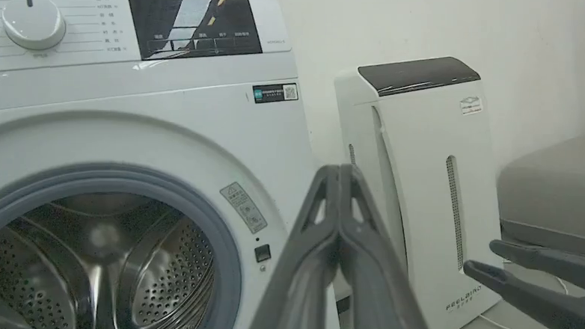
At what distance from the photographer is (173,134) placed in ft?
1.573

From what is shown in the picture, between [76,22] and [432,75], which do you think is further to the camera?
[432,75]

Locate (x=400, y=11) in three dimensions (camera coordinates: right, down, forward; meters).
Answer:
(0.337, -0.487, 1.108)

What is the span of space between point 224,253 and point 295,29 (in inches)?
27.52

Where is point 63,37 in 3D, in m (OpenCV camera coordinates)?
(-0.253, -0.141, 0.430)

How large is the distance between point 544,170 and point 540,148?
1.030ft

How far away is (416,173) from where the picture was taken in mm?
830

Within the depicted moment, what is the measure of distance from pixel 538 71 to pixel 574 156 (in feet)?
1.331

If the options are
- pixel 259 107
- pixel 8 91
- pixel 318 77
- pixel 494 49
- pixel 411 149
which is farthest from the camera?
pixel 494 49

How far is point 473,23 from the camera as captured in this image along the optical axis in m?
1.215

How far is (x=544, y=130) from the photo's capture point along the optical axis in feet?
4.633

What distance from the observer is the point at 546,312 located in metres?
0.181

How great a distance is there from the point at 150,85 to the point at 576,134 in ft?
5.914

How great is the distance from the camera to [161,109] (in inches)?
18.24

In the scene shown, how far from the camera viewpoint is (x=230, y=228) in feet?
1.717

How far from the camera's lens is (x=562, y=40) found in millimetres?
1395

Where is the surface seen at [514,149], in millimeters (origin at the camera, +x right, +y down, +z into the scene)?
(889, -56, 1361)

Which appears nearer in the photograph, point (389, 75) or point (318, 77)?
point (389, 75)

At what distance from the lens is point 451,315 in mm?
935

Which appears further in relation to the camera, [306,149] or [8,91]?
[306,149]

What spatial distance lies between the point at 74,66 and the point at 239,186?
0.237m

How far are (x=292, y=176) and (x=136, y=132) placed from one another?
207 mm

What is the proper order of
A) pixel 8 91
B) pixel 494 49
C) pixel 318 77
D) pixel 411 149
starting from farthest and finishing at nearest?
pixel 494 49, pixel 318 77, pixel 411 149, pixel 8 91
